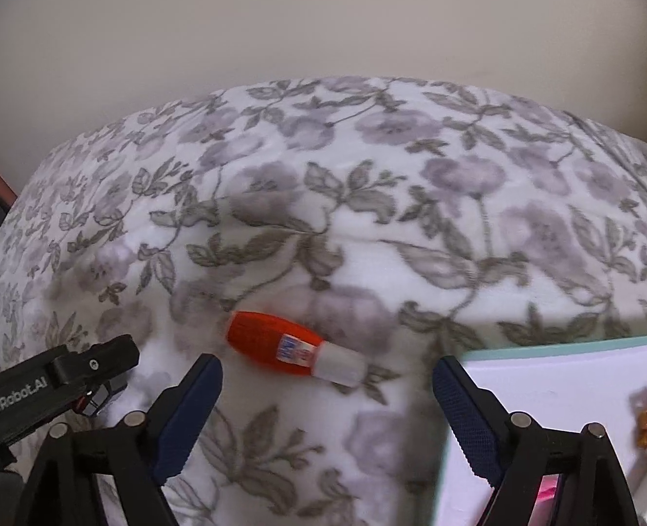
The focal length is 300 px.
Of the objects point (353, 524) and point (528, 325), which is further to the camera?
point (528, 325)

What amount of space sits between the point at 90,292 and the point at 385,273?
0.25m

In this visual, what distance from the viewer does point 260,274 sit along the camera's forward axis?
0.619 ft

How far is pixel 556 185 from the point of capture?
187mm

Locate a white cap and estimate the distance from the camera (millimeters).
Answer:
(339, 364), 141 millimeters

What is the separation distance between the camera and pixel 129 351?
0.14 meters

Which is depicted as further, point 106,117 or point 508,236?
point 106,117

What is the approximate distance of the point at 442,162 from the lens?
0.700 ft

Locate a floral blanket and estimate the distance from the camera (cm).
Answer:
(368,203), 20.3 cm

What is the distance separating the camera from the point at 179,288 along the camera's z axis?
196mm

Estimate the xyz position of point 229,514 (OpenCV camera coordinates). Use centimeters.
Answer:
(-5.3, 14.0, 11.8)

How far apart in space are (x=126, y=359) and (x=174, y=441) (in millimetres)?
95

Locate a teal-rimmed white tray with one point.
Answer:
(563, 393)

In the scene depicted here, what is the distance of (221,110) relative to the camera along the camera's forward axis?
0.31 meters

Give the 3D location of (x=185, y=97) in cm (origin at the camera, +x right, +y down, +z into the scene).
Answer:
(-20.9, -25.3, 36.9)

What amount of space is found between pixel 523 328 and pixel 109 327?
292mm

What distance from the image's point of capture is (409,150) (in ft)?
0.74

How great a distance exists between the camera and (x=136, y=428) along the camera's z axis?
6.2 cm

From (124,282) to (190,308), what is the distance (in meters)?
0.08
